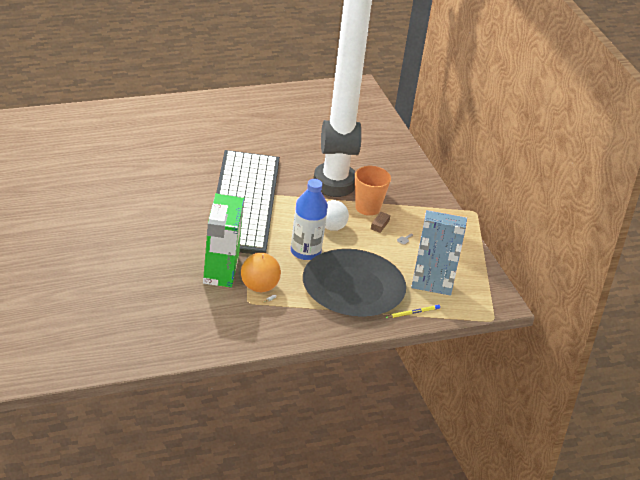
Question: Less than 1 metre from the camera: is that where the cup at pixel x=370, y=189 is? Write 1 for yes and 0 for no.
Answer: 0

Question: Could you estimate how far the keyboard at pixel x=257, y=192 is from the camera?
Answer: From where the picture was taken, the keyboard at pixel x=257, y=192 is about 3.31 metres away.

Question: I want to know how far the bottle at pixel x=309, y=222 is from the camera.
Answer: The z-distance from the camera to the bottle at pixel x=309, y=222 is 3.10 metres.

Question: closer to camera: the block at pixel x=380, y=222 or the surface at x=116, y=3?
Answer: Looking at the block at pixel x=380, y=222 and the surface at x=116, y=3, what sits nearer the lens is the block at pixel x=380, y=222.

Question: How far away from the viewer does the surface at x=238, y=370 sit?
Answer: In camera coordinates, the surface at x=238, y=370 has a depth of 2.90 metres.

